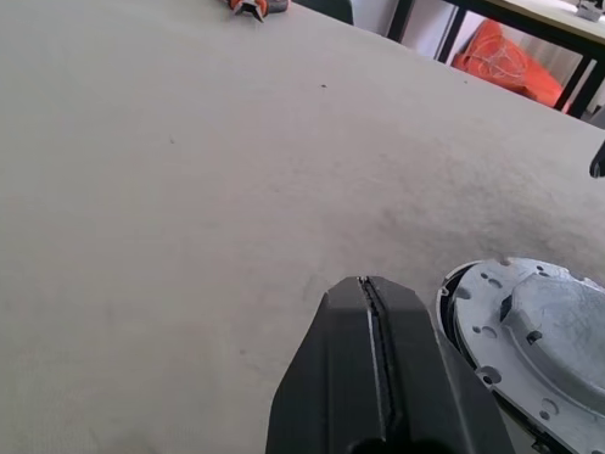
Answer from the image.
| range to the motor housing at pixel (533, 449) | 127 millimetres |
| nearer of the spot at (427, 328) and the spot at (265, 274) | the spot at (427, 328) |
| the spot at (21, 207) camera depth | 199 millimetres |
| depth at the spot at (0, 360) | 144 millimetres |
| closest to lens, the spot at (175, 50) or the spot at (231, 199) | the spot at (231, 199) |
| measured depth of the spot at (364, 239) | 244 millimetres |
| distance between the spot at (427, 328) and the motor housing at pixel (533, 449) | 85 millimetres |
